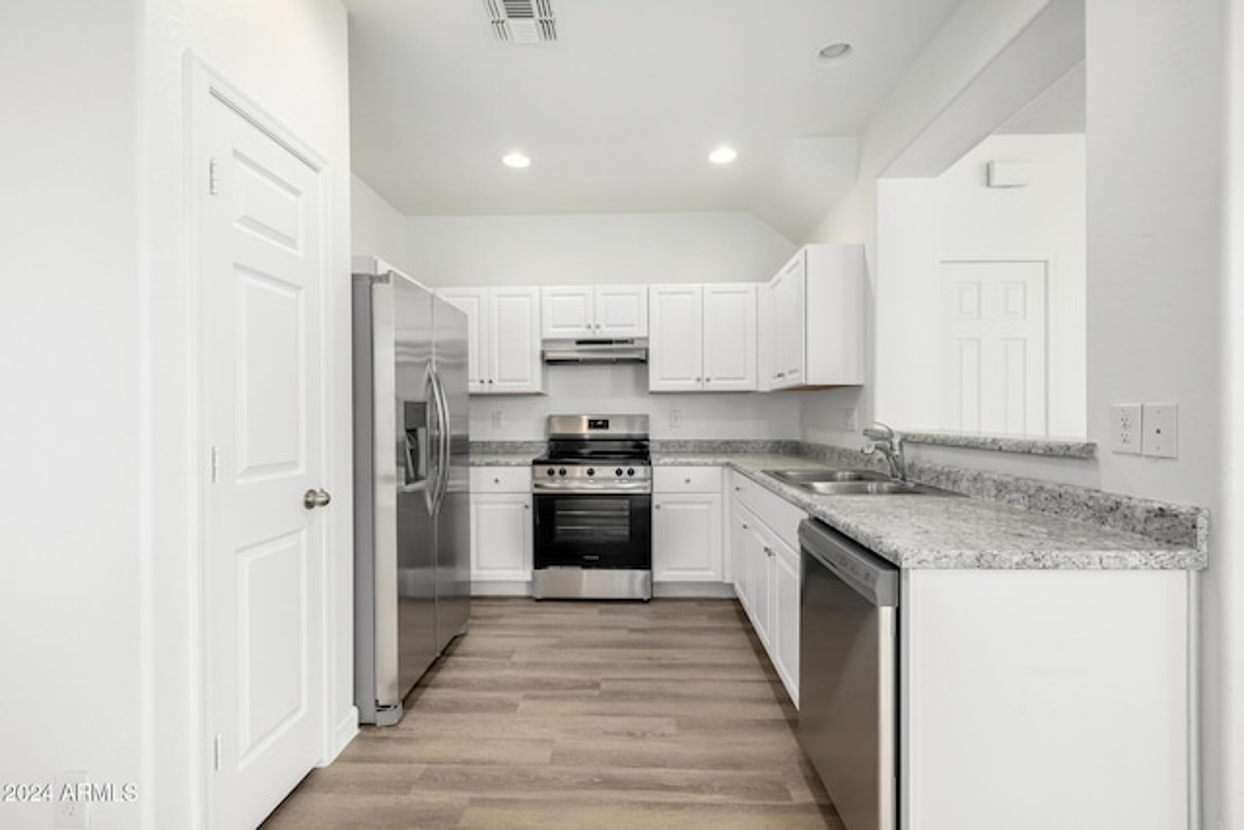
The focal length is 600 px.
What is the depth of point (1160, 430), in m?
1.36
